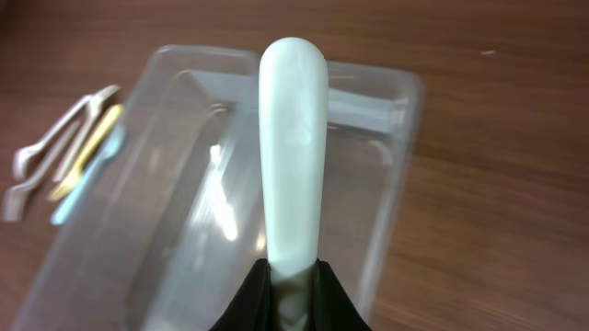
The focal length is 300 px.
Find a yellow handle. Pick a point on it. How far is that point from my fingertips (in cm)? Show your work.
Where the fingertips would meet: at (291, 274), depth ≈ 9.5 cm
Yellow handle: at (105, 125), depth ≈ 43.4 cm
Forward = object depth − fingertip depth = 43.4 − 9.5 = 33.9 cm
Right of the fingertips ≈ -27.3 cm
Down from the fingertips ≈ -9.2 cm
Straight-line distance = √(forward² + right² + down²) = √(33.9² + (-27.3)² + (-9.2)²) = 44.5 cm
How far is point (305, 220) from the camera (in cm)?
8.9
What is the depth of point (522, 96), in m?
0.283
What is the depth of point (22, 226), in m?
0.420
